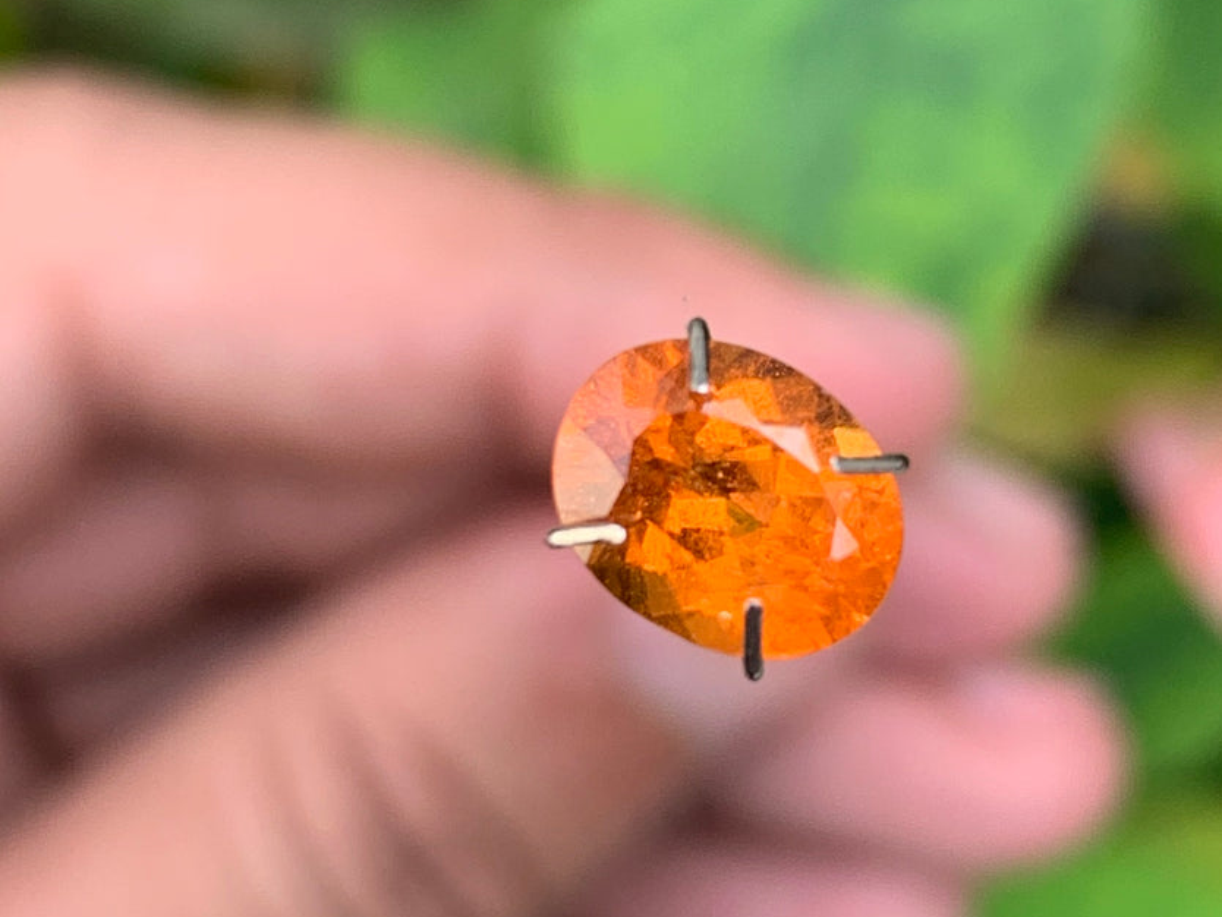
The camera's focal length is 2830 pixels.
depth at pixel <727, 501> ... 10 cm
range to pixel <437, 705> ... 14 cm
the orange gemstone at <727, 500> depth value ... 10 cm
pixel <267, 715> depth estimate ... 14 cm
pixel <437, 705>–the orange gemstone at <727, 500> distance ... 4 cm
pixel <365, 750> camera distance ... 14 cm
